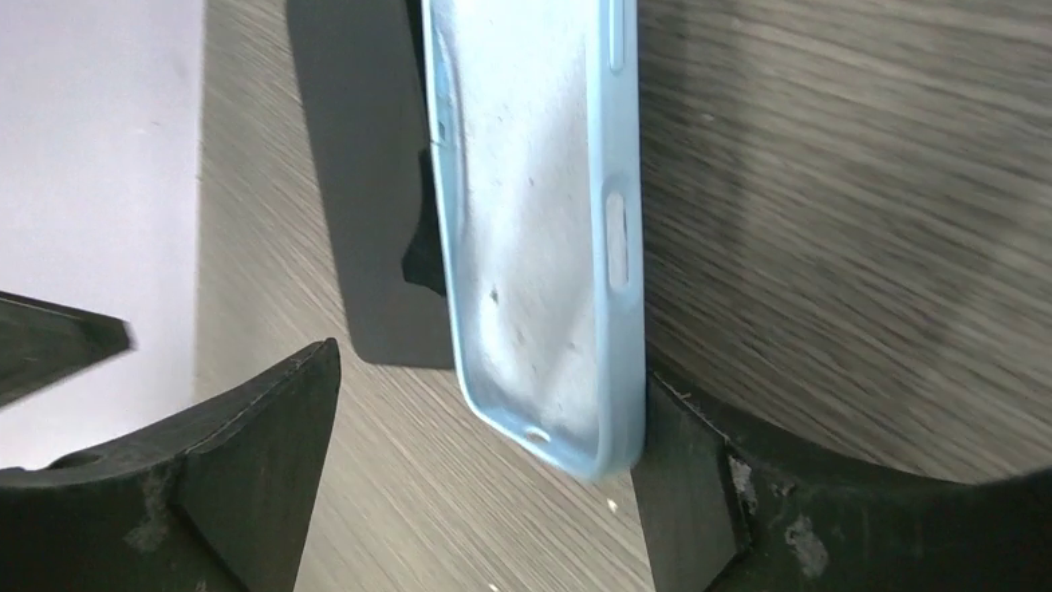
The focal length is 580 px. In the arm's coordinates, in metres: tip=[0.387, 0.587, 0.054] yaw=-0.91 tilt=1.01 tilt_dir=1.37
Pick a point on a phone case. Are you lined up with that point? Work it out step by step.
Phone case: pixel (528, 31)
Spot straight below the gripper: (548, 340)
Error right in the picture ≈ 0.018 m, ignoring height (the point only appears left of the landing spot because of the viewpoint)
Error up in the picture ≈ 0.077 m
Picture right, in the arm's axes = (cos(yaw), sin(yaw)) = (cos(-0.91), sin(-0.91)) = (0.614, -0.790)
Picture up, in the arm's axes = (-sin(yaw), cos(yaw)) = (0.790, 0.614)
Move = error right × picture right + error up × picture up = 0.018 × (0.614, -0.790) + 0.077 × (0.790, 0.614) = (0.072, 0.033) m
Goal = tip + move = (0.387, 0.587) + (0.072, 0.033) = (0.459, 0.620) m
Distance to move = √(0.072² + 0.033²) = 0.079 m
Lined up (within 0.02 m)? 0.079 ≥ 0.02, so no
